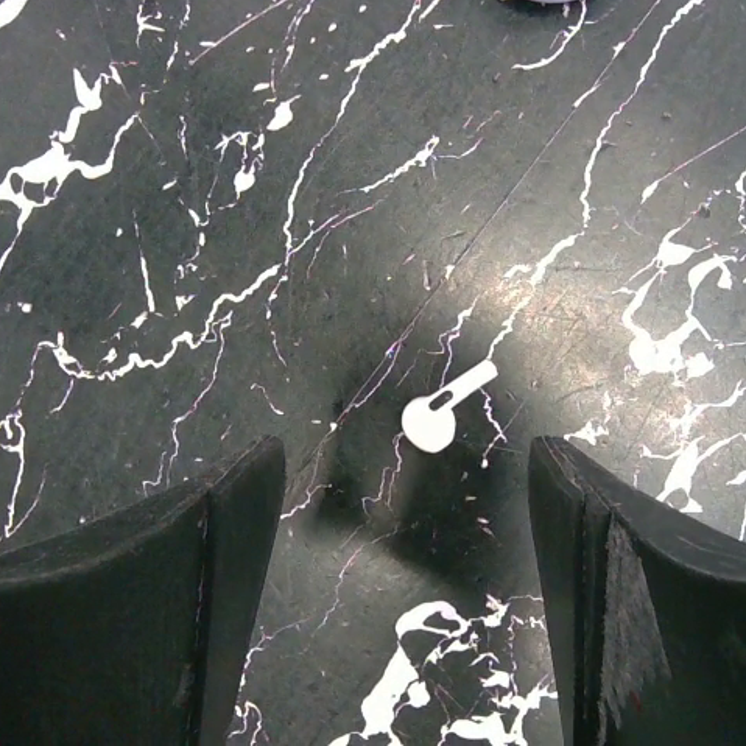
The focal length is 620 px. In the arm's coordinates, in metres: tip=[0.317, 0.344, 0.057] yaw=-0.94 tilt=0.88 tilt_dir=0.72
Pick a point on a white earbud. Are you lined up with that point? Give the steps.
White earbud: at (446, 413)
Spot straight below the gripper: (422, 432)
Offset right in the image ≈ 0.007 m
Offset up in the image ≈ 0.006 m
Image right, in the arm's axes = (cos(yaw), sin(yaw)) = (cos(-0.94), sin(-0.94)) = (0.590, -0.808)
Image up, in the arm's axes = (-sin(yaw), cos(yaw)) = (0.808, 0.590)
Move = offset right × image right + offset up × image up = 0.007 × (0.590, -0.808) + 0.006 × (0.808, 0.590) = (0.009, -0.002) m
New position = tip + move = (0.317, 0.344) + (0.009, -0.002) = (0.326, 0.342) m
Distance to move = √(0.009² + (-0.002)²) = 0.009 m
Lined up (within 0.02 m)? 0.009 < 0.02, so yes
